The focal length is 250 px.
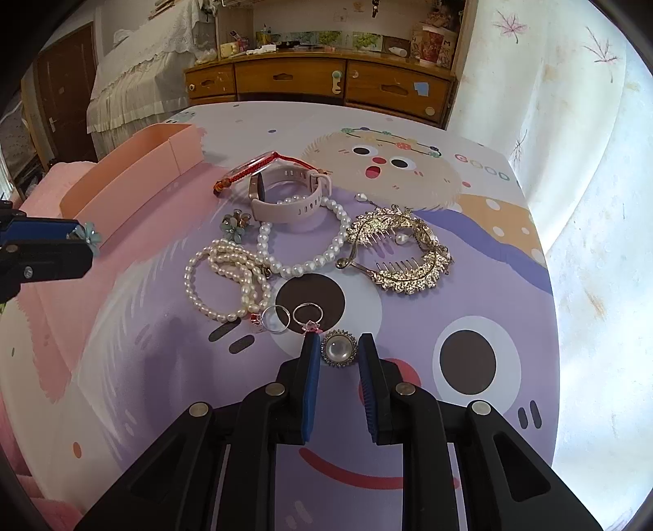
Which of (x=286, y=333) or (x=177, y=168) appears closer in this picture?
(x=286, y=333)

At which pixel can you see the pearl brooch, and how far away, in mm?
(339, 347), 130 mm

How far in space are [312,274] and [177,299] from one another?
93mm

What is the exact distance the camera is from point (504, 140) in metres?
0.320

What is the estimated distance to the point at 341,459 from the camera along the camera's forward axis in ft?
0.324

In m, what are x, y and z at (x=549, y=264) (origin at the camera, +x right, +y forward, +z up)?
(0.202, 0.176, 0.015)

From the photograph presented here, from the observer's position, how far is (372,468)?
0.096 meters

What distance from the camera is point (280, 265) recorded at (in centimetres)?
15.4

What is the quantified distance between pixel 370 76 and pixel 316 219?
0.757 meters

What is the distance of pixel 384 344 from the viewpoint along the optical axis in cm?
13.4

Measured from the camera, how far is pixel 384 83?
615mm

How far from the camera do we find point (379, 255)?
170mm

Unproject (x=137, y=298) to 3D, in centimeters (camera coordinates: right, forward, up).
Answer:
(-14.6, 13.9, -1.3)

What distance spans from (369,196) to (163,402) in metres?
0.215

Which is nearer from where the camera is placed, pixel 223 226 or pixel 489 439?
pixel 489 439

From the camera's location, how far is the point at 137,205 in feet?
0.624

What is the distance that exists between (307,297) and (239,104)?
1.491ft

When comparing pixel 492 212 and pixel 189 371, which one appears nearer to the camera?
pixel 189 371
